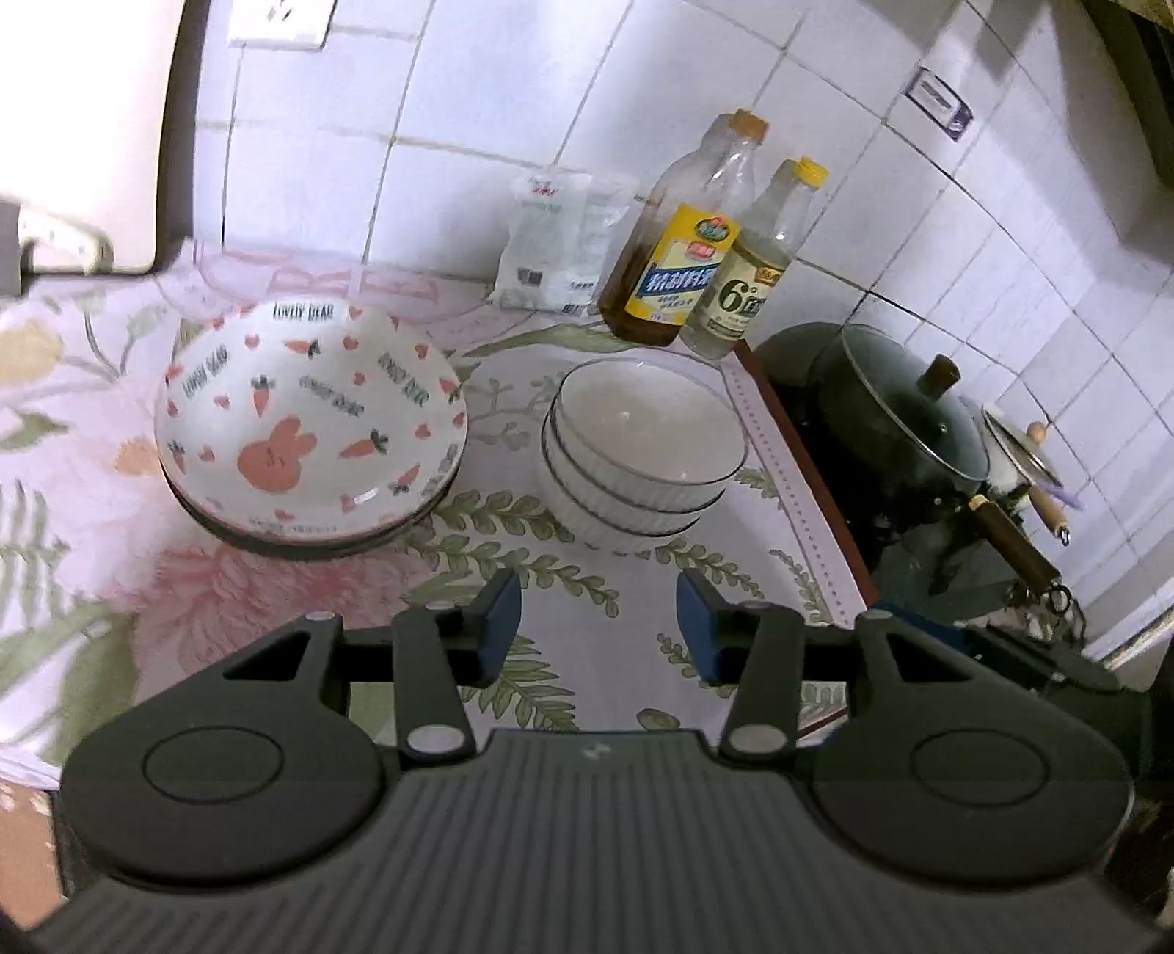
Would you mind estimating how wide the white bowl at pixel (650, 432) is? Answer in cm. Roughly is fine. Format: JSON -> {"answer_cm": 11}
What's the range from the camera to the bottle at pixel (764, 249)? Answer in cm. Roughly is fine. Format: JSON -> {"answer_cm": 50}
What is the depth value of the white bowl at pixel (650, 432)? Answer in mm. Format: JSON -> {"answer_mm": 317}
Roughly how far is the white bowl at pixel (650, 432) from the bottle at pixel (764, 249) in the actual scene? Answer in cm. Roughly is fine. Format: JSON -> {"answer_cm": 31}
